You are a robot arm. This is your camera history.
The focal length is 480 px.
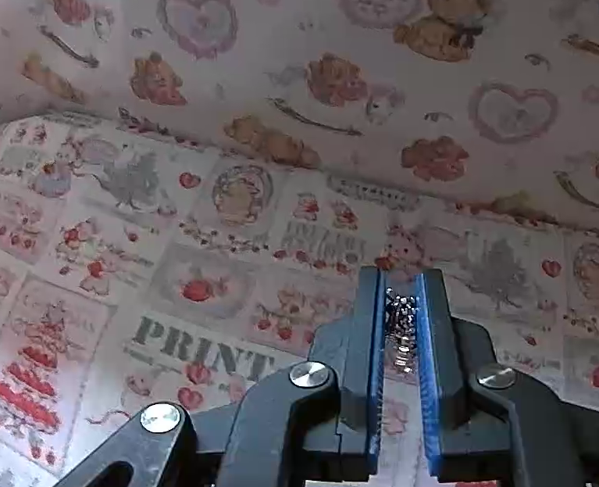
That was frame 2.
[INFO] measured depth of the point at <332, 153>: 21.6 centimetres
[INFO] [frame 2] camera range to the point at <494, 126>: 17.9 centimetres
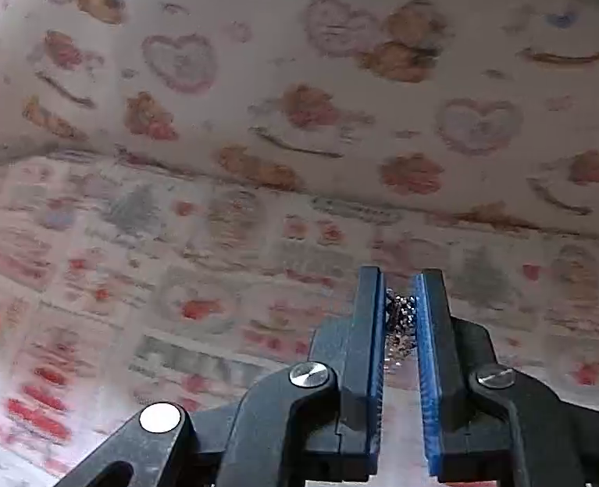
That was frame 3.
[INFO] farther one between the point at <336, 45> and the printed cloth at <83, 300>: the printed cloth at <83, 300>
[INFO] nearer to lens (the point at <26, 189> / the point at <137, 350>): the point at <137, 350>
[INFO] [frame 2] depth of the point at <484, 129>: 18.2 centimetres
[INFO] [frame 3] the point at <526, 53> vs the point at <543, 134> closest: the point at <526, 53>
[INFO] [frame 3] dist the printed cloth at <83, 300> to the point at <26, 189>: 9.7 centimetres
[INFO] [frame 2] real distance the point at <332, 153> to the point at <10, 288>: 16.2 centimetres
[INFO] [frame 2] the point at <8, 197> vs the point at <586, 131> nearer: the point at <586, 131>
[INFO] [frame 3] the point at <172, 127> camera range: 22.7 centimetres
